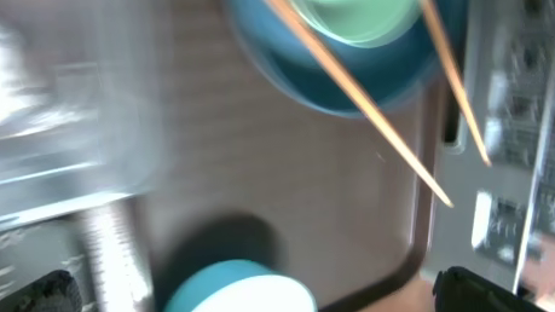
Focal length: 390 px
Query: Quick one: depth of pixel x=132, y=231?
A. 138mm
B. 261mm
C. 493mm
D. 932mm
Result: B. 261mm
Query: What is the distance between the camera and pixel x=132, y=140?
A. 245mm
B. 905mm
C. 471mm
D. 127mm
Result: A. 245mm
Query: Of pixel x=270, y=86 and pixel x=56, y=29, which has the smaller depth?
A. pixel x=270, y=86
B. pixel x=56, y=29
Result: B. pixel x=56, y=29
Query: Which one is closer up, pixel x=357, y=144 or pixel x=433, y=223?
A. pixel x=357, y=144
B. pixel x=433, y=223
Result: A. pixel x=357, y=144
Query: What distance separates pixel x=247, y=108 from the camera?
A. 160mm
B. 285mm
C. 90mm
Result: B. 285mm
Query: What is the true 3D distance from pixel x=132, y=140 to pixel x=247, y=108?
A. 270mm
B. 85mm
C. 483mm
D. 151mm
Result: B. 85mm
Query: Give the 3D distance separating pixel x=270, y=86 and pixel x=357, y=144.
A. 217mm
B. 107mm
Result: B. 107mm
Query: What distance is there between pixel x=56, y=29 and pixel x=433, y=223?
A. 545mm
B. 384mm
C. 773mm
Result: B. 384mm
